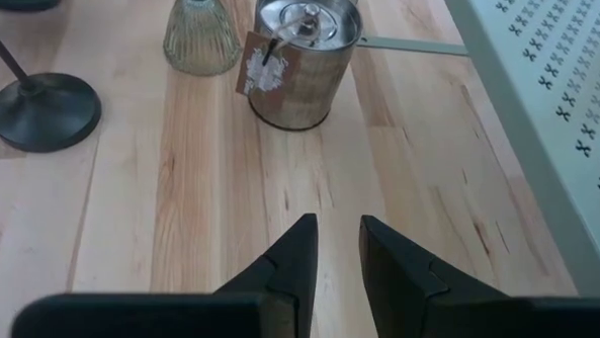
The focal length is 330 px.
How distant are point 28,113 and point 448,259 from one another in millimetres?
325

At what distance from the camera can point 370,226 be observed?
9.2 cm

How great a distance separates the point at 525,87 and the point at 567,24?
0.068 metres

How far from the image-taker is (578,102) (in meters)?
0.131

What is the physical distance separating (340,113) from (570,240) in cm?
21.9

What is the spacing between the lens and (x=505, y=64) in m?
0.134

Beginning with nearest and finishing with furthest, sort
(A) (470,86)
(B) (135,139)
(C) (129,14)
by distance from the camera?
1. (B) (135,139)
2. (C) (129,14)
3. (A) (470,86)

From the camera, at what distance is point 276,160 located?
0.882 feet

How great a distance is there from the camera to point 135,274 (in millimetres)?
210

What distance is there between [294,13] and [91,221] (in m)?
0.196

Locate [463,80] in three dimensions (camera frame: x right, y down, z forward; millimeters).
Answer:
(183, -99, 361)

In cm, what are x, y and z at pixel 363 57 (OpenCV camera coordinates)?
(6.8, -11.9, 34.9)

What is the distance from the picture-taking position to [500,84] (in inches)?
5.28

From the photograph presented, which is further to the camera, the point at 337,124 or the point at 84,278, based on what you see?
the point at 337,124

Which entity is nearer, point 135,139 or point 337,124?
point 135,139

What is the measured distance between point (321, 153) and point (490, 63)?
0.517 ft

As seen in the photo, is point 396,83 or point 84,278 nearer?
point 84,278

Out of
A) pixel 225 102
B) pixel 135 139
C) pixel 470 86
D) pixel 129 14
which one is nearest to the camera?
pixel 135 139

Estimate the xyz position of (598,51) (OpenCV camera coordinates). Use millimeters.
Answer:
(146, -58, 155)

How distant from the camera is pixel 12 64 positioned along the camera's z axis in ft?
0.684

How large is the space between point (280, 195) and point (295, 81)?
86 millimetres

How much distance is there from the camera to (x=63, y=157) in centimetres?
23.8

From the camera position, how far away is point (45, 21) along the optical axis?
0.293m
